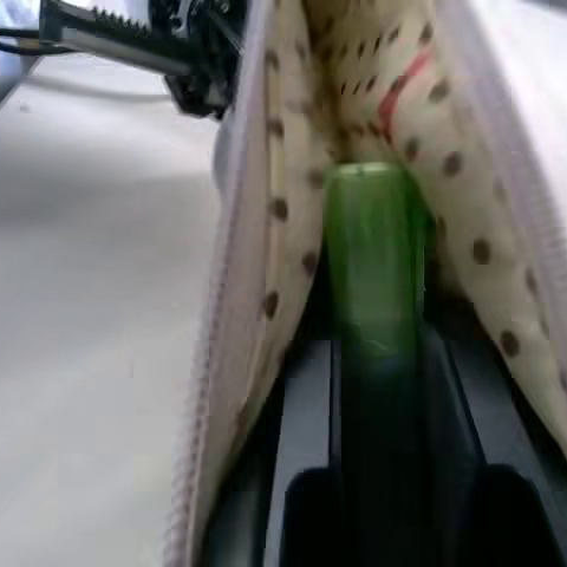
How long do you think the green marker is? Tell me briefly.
About 3.1 cm, I think.
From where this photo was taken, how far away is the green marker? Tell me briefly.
About 7.5 cm.
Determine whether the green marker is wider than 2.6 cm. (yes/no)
No.
